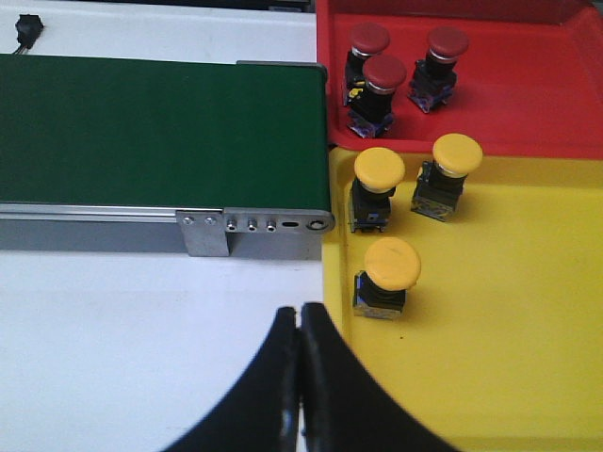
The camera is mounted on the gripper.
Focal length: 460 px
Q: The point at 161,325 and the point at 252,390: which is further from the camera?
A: the point at 161,325
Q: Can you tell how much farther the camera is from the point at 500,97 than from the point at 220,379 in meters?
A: 0.159 metres
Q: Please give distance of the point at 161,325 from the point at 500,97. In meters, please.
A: 0.404 metres
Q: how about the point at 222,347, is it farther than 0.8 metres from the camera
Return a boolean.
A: false
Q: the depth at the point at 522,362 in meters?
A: 0.346 metres
